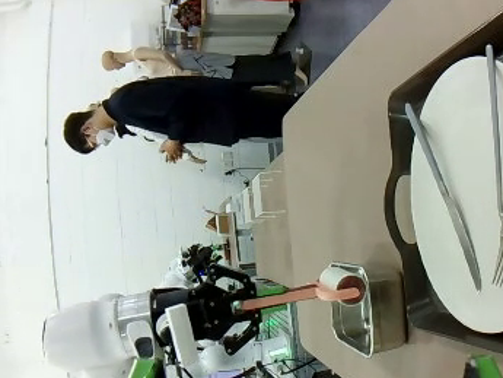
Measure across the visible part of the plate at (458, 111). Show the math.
Physical size ≈ 23.8 cm
Edge pixels: (487, 78), (487, 332)
Apparent size = 332 - 78 = 254 px
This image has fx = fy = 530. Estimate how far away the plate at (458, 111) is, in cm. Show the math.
Depth = focal length · physical size / apparent size = 530 · 23.8 / 254 = 49.7 cm
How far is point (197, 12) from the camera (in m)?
3.698
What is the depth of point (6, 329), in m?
3.582
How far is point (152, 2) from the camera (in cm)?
395.4
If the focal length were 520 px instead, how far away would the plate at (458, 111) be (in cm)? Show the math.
Depth = focal length · physical size / apparent size = 520 · 23.8 / 254 = 48.7 cm
